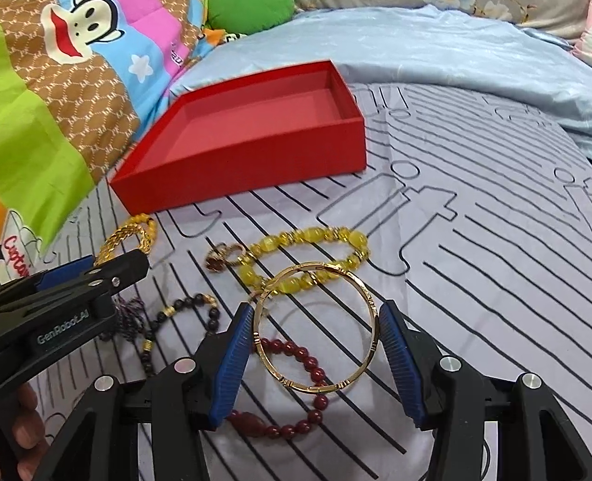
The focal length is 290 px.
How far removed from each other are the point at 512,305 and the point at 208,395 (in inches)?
6.60

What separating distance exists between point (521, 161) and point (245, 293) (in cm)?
28.1

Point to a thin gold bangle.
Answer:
(312, 387)

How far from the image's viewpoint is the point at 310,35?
1.959ft

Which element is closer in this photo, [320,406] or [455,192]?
[320,406]

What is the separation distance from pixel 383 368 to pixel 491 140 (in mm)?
263

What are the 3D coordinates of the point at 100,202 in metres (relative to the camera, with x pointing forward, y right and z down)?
(0.317, -0.259, -0.049)

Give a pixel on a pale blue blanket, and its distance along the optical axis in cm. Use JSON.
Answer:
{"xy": [456, 55], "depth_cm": 38.2}

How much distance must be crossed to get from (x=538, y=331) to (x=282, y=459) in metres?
0.159

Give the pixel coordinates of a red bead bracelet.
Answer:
[298,426]

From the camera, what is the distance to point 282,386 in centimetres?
14.2

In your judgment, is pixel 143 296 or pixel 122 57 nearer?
pixel 143 296

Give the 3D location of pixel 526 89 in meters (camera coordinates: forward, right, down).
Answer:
(0.295, 0.352, -0.237)

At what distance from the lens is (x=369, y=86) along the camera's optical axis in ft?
1.241

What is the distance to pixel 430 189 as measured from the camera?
21.4cm

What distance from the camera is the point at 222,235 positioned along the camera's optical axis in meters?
0.226

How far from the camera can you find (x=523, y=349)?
4.58 inches

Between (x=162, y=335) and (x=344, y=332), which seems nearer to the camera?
(x=344, y=332)

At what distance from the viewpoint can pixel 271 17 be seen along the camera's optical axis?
829mm

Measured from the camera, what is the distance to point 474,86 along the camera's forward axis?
0.332m
